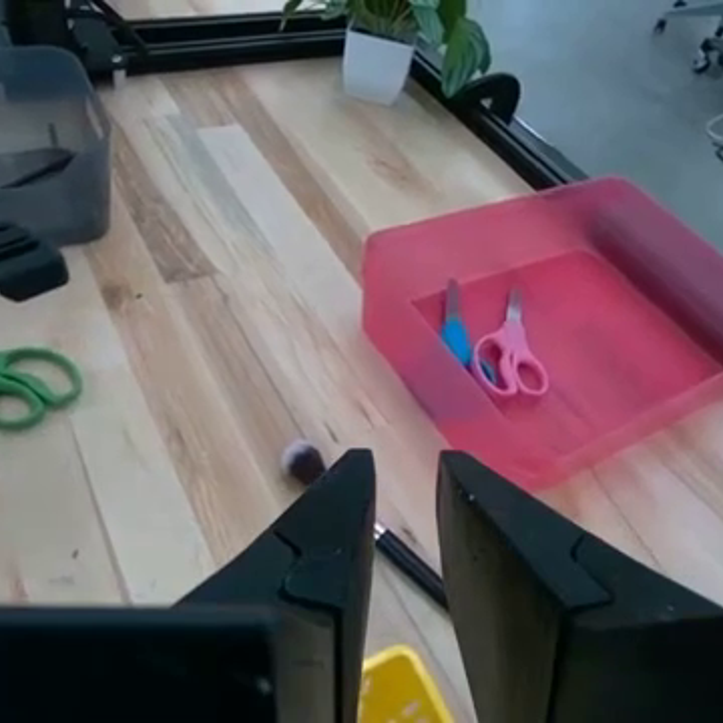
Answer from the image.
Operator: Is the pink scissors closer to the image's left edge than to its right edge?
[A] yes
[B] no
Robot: B
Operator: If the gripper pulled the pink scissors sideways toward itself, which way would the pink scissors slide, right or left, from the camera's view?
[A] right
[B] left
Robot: B
